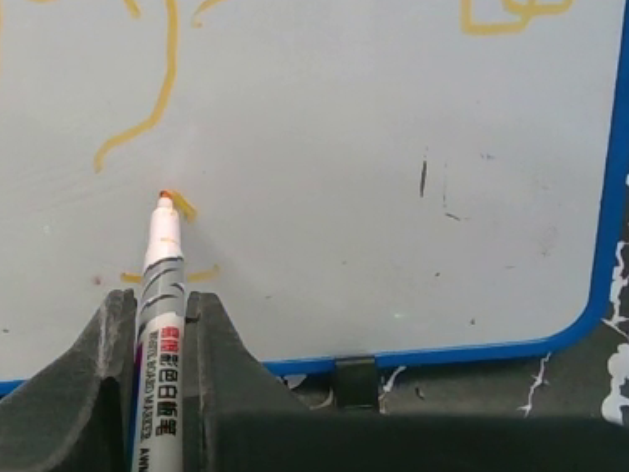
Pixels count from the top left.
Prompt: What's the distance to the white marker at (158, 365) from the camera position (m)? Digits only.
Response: 0.113

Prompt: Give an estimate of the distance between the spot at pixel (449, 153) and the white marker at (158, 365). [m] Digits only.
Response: 0.118

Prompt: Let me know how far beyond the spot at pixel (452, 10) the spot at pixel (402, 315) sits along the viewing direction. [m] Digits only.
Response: 0.048

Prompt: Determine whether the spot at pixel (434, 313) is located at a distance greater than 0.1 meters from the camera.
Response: yep

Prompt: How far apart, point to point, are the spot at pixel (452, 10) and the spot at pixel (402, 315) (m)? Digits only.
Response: 0.093

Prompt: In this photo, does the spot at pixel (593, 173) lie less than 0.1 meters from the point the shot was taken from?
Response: nope

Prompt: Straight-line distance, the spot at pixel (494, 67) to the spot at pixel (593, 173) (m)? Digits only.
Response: 0.044

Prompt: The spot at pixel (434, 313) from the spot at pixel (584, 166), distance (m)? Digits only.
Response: 0.061

